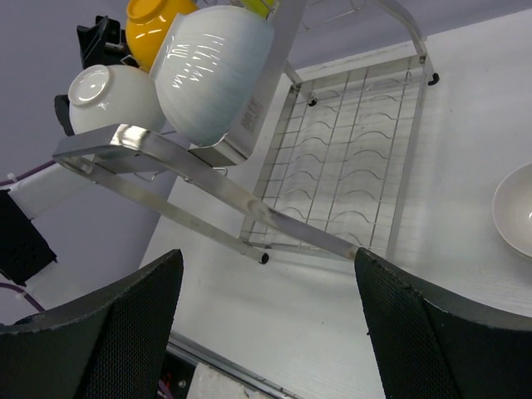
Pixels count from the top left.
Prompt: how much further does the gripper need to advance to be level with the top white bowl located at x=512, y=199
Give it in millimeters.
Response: 167 millimeters

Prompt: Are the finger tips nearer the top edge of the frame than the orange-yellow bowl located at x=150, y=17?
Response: nope

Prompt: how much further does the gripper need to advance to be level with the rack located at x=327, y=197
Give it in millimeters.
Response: 289 millimeters

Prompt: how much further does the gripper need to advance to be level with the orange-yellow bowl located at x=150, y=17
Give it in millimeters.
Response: 331 millimeters

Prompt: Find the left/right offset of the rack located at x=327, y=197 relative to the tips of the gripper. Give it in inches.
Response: 3.8 inches to the right

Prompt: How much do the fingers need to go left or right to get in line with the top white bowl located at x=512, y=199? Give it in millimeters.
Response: 284 millimeters to the right

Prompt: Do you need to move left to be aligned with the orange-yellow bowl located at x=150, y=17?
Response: yep

